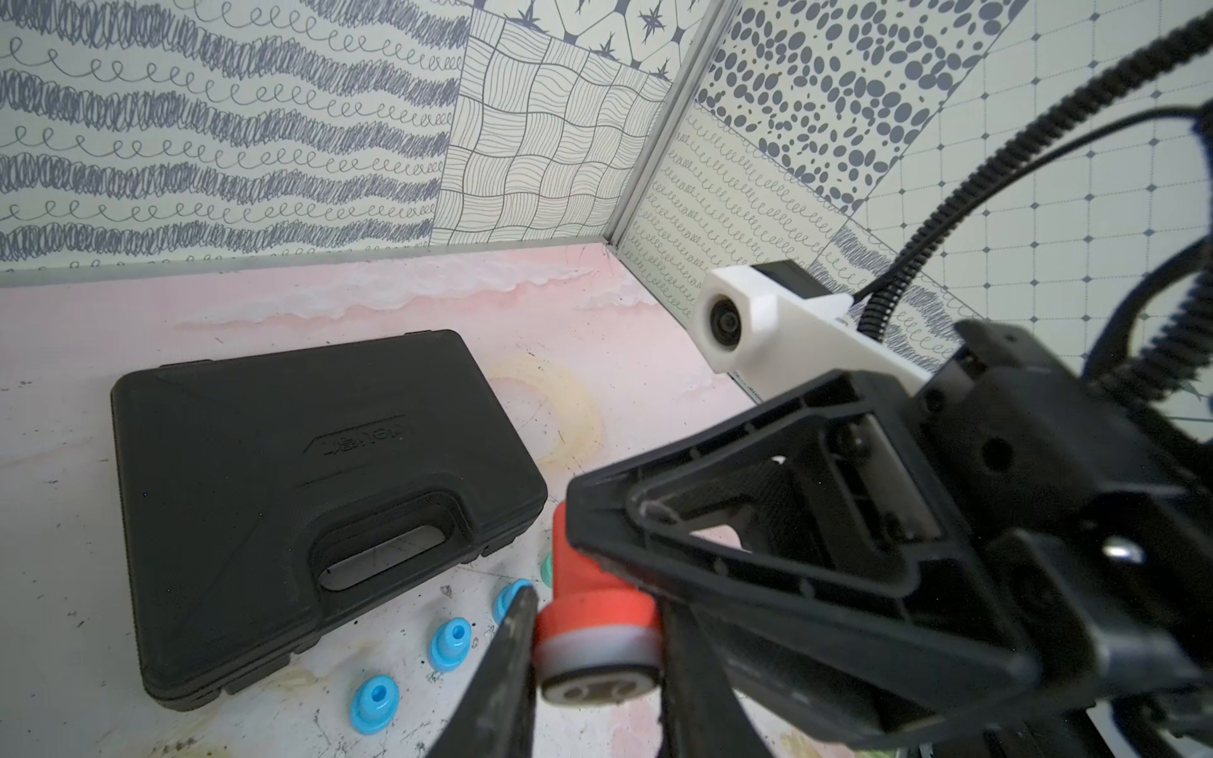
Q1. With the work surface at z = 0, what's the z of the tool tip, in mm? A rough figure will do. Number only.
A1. 257

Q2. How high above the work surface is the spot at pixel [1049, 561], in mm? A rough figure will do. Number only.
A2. 318

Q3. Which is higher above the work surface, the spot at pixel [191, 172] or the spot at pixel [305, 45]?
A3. spot at pixel [305, 45]

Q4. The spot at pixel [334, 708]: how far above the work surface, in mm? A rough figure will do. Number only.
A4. 0

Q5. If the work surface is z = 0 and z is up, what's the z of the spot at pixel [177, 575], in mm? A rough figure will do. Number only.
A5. 63

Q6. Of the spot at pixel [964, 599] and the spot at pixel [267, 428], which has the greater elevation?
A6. spot at pixel [964, 599]

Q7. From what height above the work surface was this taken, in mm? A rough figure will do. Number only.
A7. 350

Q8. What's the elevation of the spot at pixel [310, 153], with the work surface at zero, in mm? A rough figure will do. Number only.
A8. 99

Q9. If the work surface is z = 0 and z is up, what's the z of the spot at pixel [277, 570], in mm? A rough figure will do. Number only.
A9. 65

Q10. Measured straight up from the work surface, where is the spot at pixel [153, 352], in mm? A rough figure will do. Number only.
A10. 0

